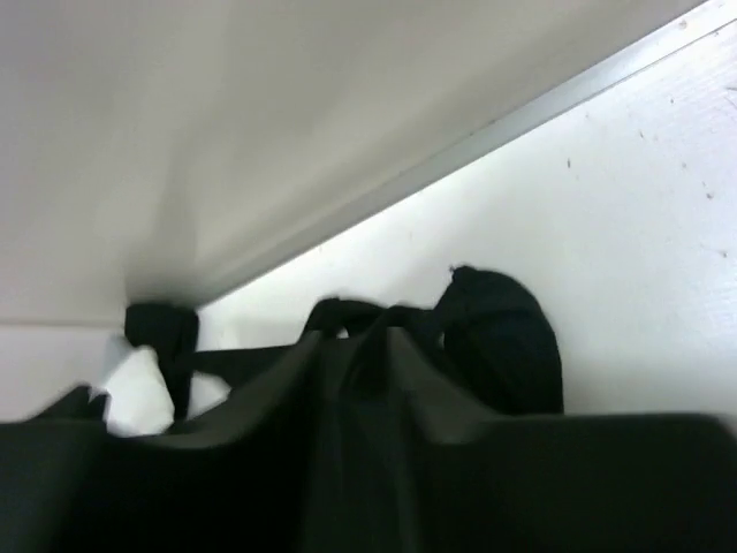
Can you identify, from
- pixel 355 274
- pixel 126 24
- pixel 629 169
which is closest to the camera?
pixel 126 24

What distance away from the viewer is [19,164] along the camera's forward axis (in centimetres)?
30.4

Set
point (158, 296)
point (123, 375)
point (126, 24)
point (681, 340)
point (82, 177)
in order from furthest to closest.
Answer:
point (158, 296) > point (123, 375) > point (82, 177) > point (681, 340) > point (126, 24)

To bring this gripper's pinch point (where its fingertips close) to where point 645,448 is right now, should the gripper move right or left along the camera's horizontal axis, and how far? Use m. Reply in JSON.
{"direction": "right", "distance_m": 0.025}

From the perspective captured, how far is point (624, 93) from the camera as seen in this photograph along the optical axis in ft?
0.885

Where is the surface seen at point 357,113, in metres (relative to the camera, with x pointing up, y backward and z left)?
(0.113, -0.305, 0.009)

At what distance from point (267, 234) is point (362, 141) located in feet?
0.640

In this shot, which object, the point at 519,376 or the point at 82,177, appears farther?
the point at 82,177

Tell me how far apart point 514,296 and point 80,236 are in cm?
40.2

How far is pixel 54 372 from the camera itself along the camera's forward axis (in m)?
0.754

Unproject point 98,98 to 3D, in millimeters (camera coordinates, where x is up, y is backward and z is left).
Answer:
(104, -255, 155)

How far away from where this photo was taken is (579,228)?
28.2 cm

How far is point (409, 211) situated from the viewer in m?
0.380

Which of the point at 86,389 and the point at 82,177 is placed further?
the point at 86,389

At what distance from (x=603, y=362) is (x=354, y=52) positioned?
0.229 m

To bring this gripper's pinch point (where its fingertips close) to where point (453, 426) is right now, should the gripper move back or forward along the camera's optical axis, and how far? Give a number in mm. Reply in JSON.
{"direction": "back", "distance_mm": 77}

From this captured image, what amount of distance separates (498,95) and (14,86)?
11.30 inches

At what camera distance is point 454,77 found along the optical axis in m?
0.284

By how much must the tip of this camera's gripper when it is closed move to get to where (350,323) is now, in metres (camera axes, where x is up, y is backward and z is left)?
(-0.018, -0.243, 0.012)

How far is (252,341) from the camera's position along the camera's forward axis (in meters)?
0.530

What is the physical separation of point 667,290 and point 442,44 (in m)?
0.186

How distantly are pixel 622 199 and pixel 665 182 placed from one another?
0.075 ft

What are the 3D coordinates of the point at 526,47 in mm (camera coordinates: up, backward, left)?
(139, -268, -93)

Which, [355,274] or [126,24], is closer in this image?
[126,24]

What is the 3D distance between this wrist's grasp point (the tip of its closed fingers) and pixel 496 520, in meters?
0.113

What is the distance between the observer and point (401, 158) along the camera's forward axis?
0.373m

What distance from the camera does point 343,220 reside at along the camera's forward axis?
437 millimetres
